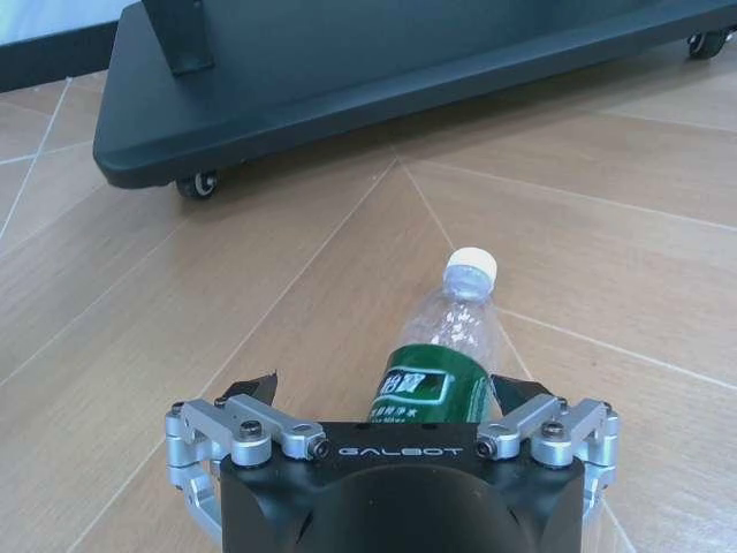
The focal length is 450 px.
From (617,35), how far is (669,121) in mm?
103

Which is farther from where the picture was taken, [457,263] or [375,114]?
[375,114]

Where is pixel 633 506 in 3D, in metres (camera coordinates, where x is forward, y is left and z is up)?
(0.222, -0.134, -0.112)

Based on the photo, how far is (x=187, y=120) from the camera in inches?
14.37

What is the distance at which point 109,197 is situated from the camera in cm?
46.2

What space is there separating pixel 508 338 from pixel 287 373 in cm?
14.7

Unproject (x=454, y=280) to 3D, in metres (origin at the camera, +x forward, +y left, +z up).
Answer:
(0.287, -0.058, 0.000)

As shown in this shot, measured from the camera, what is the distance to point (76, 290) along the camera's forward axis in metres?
0.374

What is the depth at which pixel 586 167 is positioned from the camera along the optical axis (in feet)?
1.307

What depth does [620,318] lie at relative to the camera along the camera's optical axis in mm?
294

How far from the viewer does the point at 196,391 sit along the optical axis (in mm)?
296

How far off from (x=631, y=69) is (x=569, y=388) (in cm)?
42.0

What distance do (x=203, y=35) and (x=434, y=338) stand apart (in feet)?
1.180

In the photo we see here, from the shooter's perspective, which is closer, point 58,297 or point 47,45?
point 58,297

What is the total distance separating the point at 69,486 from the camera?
26.3 cm

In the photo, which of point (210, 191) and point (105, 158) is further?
point (210, 191)

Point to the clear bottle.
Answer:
(443,357)

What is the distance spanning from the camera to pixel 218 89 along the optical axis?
396mm
